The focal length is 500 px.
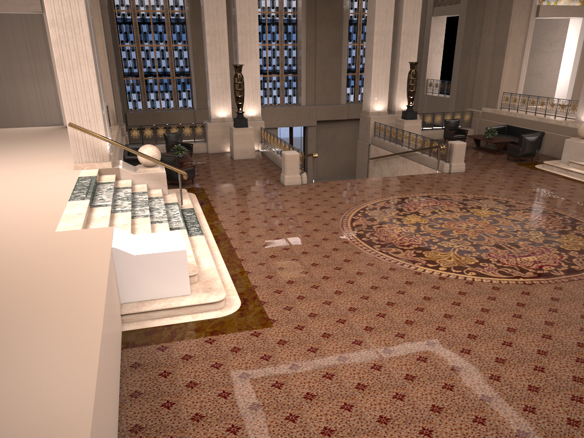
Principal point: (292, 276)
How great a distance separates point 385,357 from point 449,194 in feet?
24.8

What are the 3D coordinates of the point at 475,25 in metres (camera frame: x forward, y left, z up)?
(19.55, -7.13, 9.76)

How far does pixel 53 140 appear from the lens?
13.8 m

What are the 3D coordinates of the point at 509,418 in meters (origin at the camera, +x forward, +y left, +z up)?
(4.80, -2.07, -1.36)

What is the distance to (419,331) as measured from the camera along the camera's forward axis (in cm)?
629

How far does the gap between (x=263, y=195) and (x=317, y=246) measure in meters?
3.63

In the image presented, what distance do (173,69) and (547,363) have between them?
2152 centimetres

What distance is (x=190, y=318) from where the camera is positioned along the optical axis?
21.7ft

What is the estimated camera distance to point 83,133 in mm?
10173

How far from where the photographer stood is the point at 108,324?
4.97m

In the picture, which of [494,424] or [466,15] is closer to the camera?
[494,424]

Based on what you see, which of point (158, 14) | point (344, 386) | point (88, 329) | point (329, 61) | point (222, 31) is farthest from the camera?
point (329, 61)

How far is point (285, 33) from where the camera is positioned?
76.7 feet

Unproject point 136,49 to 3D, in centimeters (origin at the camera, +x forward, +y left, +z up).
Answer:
(2195, 679, 990)

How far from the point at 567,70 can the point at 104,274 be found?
2138cm

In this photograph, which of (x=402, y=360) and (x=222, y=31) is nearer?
(x=402, y=360)

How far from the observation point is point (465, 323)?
6.48 metres

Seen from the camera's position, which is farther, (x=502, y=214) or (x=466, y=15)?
(x=466, y=15)

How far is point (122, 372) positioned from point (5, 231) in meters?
3.00

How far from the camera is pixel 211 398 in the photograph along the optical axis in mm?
5113

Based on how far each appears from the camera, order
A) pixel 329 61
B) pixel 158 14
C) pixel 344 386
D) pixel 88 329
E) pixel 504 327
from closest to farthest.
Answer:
pixel 88 329, pixel 344 386, pixel 504 327, pixel 158 14, pixel 329 61

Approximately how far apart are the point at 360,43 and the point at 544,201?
16.3 metres

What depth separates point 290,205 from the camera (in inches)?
447
